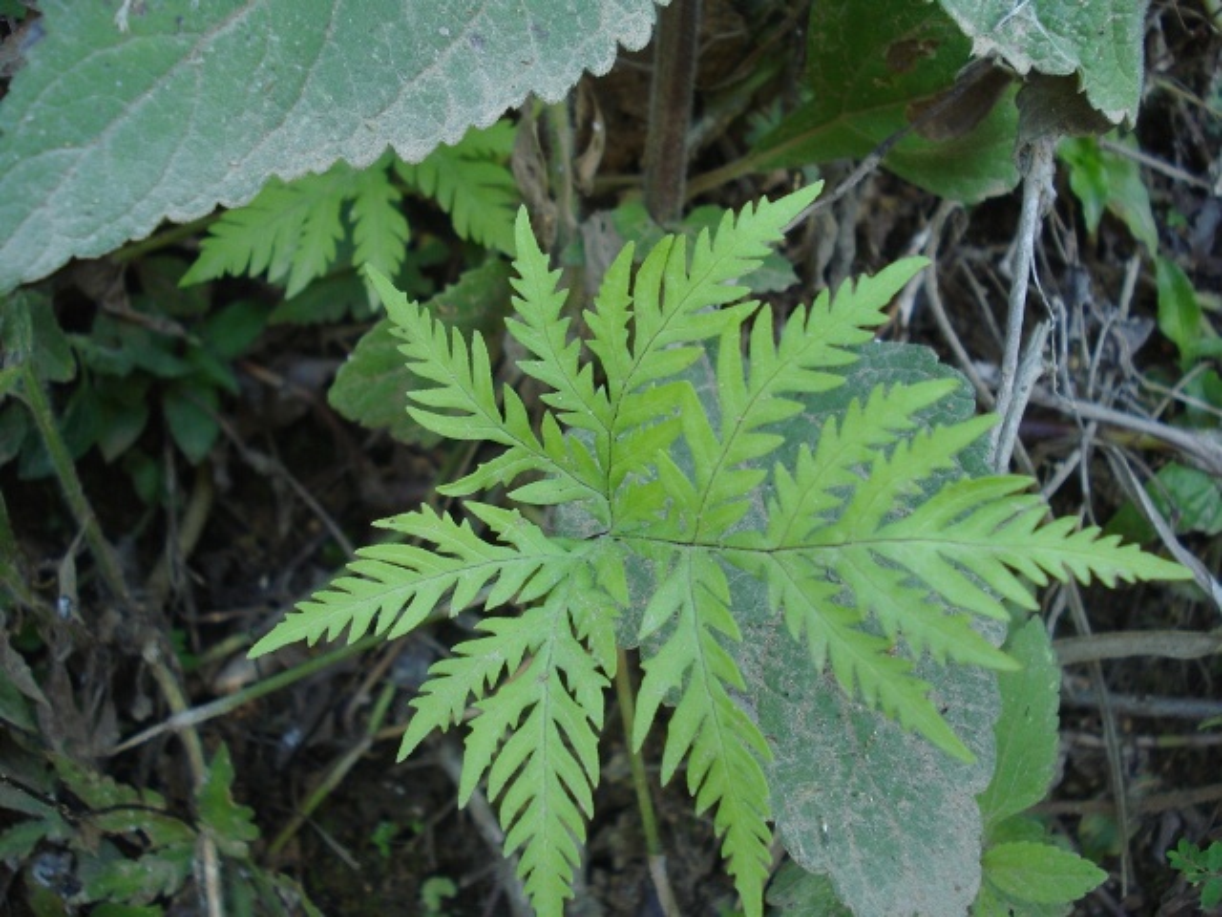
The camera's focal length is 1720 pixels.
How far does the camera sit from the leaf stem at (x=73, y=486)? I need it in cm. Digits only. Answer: 44.5
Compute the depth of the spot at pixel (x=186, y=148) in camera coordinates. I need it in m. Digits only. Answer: 0.362
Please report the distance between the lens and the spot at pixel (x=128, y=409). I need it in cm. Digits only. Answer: 50.2
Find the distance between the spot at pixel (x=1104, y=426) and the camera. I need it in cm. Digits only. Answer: 46.4
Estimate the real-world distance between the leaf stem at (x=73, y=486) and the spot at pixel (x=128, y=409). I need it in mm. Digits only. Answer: 61
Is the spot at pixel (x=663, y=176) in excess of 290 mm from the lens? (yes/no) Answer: Yes.
